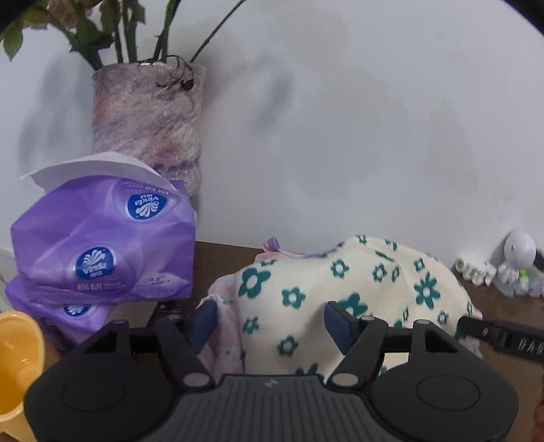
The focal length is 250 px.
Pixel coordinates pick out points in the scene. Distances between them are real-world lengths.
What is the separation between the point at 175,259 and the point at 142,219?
3.4 centimetres

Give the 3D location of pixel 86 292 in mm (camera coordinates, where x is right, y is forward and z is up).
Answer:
(-123, 133, -31)

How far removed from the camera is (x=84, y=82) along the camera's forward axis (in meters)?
0.24

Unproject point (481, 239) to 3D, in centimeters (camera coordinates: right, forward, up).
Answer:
(42.0, 38.1, 1.5)

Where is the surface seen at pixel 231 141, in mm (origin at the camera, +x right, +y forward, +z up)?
(-55, 312, 138)

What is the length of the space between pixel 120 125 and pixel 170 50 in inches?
6.29

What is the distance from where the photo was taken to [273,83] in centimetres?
27.0

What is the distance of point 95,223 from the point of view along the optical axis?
0.13m

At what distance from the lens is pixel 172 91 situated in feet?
0.61

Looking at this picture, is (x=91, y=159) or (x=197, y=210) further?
(x=197, y=210)

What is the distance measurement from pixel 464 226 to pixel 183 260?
1.526 ft

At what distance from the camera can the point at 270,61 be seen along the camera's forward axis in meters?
0.25

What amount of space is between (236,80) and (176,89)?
11.2 cm

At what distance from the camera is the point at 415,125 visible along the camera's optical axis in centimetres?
28.7

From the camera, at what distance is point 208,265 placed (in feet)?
1.09

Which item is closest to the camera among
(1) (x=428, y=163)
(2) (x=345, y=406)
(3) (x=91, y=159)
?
(2) (x=345, y=406)

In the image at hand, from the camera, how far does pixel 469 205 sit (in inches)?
13.64

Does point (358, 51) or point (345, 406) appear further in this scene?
point (358, 51)

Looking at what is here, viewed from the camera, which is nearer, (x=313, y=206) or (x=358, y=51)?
(x=358, y=51)

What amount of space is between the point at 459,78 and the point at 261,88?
11.77 inches

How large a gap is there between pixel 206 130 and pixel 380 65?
250 millimetres

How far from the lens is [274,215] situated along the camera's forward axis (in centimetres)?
37.0

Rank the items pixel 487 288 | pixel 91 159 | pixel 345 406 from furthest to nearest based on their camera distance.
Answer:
pixel 487 288, pixel 91 159, pixel 345 406
